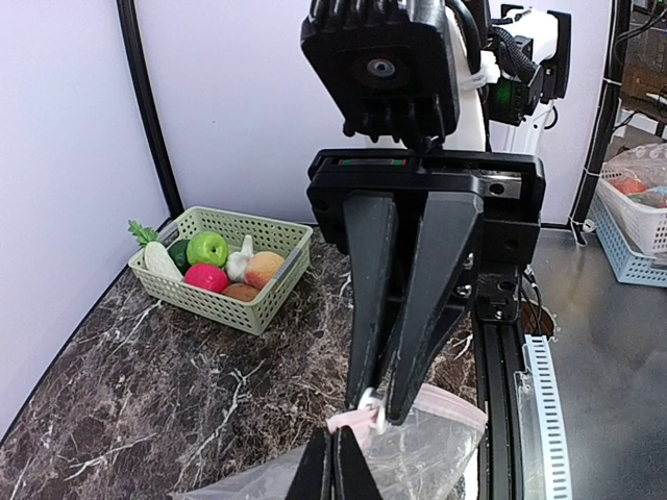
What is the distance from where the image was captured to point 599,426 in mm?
350

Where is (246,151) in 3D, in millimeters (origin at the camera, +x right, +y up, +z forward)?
(-181, 231, 792)

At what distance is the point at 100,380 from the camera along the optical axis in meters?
0.481

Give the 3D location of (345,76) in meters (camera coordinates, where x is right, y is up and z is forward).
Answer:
(0.005, 0.045, 0.085)

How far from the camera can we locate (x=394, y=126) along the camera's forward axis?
10.0cm

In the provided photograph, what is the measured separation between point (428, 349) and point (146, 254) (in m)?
0.601

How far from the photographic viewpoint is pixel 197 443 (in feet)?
1.331

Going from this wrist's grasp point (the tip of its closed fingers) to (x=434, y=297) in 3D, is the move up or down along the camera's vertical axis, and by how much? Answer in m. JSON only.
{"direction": "up", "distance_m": 0.039}

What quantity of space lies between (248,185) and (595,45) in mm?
837

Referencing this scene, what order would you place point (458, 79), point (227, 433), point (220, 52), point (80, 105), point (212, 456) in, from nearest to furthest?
point (458, 79) → point (212, 456) → point (227, 433) → point (80, 105) → point (220, 52)

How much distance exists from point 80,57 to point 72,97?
0.088 meters

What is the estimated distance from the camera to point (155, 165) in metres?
0.832

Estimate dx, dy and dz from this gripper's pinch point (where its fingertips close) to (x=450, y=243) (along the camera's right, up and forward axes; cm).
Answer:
(3.9, 5.7, 2.1)

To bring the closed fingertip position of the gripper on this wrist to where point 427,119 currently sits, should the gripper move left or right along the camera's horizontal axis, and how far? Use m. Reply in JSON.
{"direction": "right", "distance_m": 0.027}

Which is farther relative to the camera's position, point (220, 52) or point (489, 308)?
point (220, 52)

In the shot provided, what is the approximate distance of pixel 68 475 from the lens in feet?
1.132

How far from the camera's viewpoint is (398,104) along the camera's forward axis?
9.2cm

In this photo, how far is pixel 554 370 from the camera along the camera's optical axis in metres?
0.437

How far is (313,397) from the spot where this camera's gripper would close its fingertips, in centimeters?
39.4

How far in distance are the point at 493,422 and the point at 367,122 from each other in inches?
17.57

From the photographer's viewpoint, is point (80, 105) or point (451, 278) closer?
point (451, 278)

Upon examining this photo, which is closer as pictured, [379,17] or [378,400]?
[379,17]

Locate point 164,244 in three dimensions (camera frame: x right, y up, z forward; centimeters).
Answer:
(-32.0, 1.4, 66.5)

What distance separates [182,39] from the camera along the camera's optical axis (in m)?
0.647

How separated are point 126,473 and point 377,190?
484 millimetres

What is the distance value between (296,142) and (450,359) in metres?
0.537

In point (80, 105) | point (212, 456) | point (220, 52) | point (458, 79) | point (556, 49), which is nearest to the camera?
point (458, 79)
